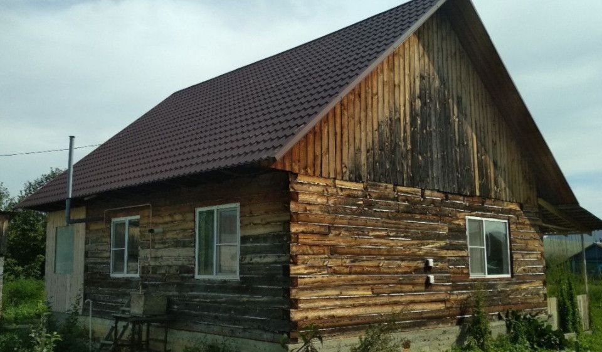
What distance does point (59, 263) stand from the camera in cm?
1748

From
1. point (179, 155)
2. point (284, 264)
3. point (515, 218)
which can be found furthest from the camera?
point (515, 218)

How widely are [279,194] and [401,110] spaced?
3.88 m

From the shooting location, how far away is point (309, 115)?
10.7 metres

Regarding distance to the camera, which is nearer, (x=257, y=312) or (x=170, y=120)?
(x=257, y=312)

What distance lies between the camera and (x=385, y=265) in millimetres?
12062

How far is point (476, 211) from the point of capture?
14.6 m

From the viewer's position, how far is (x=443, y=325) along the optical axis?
43.1 feet

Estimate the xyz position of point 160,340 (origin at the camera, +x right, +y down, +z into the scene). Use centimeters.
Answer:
(-290, 340, 1284)

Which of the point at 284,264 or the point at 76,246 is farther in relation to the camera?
the point at 76,246

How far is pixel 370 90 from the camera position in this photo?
1234 centimetres

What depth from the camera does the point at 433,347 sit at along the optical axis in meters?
12.8

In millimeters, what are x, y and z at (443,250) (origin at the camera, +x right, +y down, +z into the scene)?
(3066, 1611, 13406)

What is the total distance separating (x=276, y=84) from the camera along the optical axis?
1450 centimetres

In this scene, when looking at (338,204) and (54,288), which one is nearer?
(338,204)

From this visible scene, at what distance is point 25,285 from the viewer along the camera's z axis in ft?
87.7

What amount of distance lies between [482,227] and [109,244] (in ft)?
29.5

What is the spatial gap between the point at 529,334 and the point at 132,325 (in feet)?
30.1

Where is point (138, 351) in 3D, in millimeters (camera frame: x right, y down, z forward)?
(-3300, 3560, 12594)

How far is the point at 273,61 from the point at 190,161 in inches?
243

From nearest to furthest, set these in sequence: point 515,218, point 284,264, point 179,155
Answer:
point 284,264 → point 179,155 → point 515,218

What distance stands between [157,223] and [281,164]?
172 inches

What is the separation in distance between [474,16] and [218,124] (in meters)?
6.34
